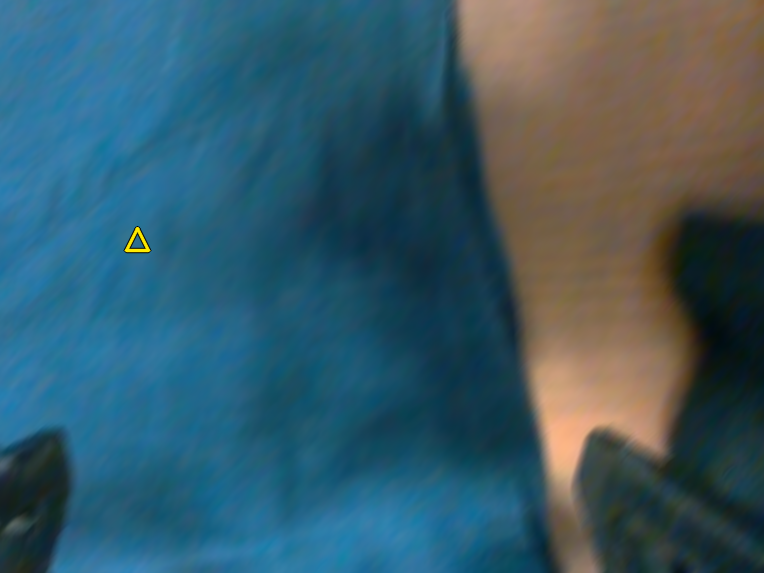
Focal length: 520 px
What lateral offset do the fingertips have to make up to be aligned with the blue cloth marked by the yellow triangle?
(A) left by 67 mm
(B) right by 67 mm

(A)

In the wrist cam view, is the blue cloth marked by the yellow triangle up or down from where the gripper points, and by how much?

Up by 9 mm.

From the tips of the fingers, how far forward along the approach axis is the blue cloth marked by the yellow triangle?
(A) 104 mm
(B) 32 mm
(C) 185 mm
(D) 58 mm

(A)

